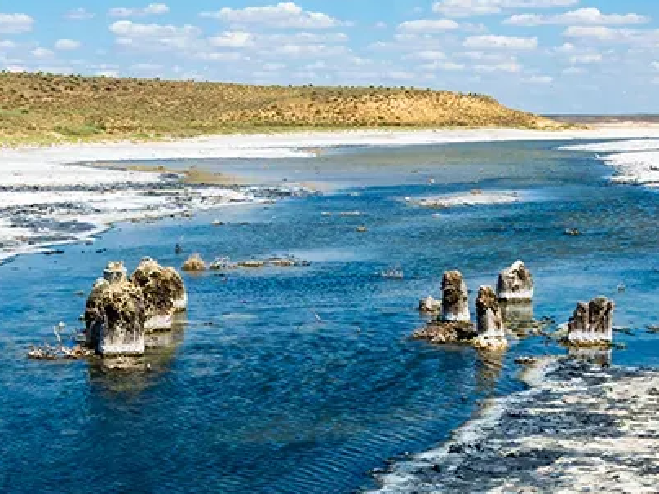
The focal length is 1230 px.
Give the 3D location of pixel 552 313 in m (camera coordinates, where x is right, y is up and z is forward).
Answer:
(4.48, -1.37, 25.18)

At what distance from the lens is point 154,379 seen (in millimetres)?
19250

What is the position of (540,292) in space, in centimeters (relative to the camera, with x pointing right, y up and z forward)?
(475, -106, 2817)

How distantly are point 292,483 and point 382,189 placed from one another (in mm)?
48912

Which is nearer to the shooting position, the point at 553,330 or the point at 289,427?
the point at 289,427

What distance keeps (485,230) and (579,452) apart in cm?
2815

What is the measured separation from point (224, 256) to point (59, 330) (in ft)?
43.6

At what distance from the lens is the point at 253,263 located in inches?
1303

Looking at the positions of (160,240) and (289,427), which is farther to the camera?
(160,240)

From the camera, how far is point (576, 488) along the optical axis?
42.3 ft

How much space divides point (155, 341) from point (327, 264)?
37.7 ft

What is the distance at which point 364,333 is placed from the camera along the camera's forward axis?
23.2 m

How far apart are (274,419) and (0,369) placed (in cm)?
546

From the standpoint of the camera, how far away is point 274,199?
56023mm

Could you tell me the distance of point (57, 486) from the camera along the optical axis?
44.4 ft

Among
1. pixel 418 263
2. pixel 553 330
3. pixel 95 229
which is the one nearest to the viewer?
pixel 553 330

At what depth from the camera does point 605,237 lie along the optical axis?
130 ft

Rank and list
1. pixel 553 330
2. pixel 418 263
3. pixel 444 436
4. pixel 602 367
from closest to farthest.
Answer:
pixel 444 436 → pixel 602 367 → pixel 553 330 → pixel 418 263

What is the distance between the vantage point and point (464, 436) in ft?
50.8

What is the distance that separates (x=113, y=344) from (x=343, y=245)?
1780 cm

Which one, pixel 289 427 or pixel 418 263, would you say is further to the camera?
pixel 418 263

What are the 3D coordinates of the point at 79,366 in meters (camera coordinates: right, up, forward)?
(-4.14, -1.97, 20.09)

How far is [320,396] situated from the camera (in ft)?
59.0
